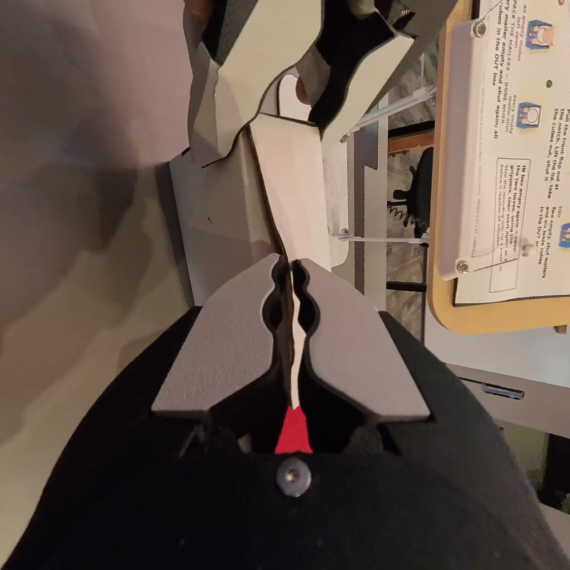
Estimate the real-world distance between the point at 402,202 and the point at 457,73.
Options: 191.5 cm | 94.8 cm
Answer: 191.5 cm
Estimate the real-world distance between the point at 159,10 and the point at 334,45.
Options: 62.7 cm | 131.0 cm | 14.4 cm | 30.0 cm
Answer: 14.4 cm
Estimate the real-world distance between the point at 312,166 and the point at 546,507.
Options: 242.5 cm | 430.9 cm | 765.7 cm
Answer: 765.7 cm
